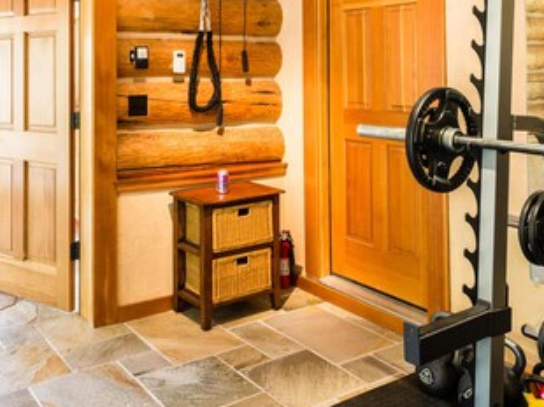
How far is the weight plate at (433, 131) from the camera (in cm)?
208.4
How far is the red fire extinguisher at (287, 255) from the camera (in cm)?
406.2
